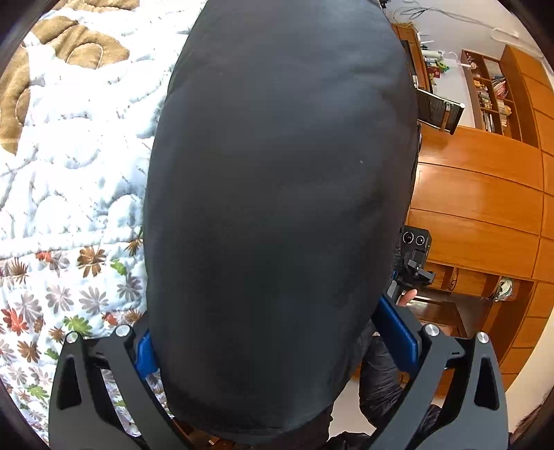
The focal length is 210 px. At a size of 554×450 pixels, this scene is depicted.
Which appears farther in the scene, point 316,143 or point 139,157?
point 139,157

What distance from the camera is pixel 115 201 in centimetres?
7.4

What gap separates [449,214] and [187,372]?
1845mm

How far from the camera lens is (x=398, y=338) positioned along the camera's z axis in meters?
0.074

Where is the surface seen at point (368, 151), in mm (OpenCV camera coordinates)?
(30, -25, 63)

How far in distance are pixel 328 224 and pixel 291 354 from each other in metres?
0.049

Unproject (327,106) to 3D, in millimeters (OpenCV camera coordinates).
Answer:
(16, -38, 59)

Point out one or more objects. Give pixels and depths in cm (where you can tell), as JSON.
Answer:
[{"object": "floral quilt", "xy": [76, 172]}, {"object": "black pants", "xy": [277, 207], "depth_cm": 6.2}]

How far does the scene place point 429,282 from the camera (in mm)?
258

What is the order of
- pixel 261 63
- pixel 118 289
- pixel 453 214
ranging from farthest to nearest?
1. pixel 453 214
2. pixel 118 289
3. pixel 261 63

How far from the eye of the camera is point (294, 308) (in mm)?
67

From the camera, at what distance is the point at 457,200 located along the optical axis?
121.1cm

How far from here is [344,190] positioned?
0.064 metres

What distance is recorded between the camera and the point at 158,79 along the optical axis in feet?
0.253

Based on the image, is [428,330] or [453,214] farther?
[453,214]

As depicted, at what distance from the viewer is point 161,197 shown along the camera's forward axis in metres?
0.069

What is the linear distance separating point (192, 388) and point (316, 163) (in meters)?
0.103

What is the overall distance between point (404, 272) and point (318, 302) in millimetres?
269
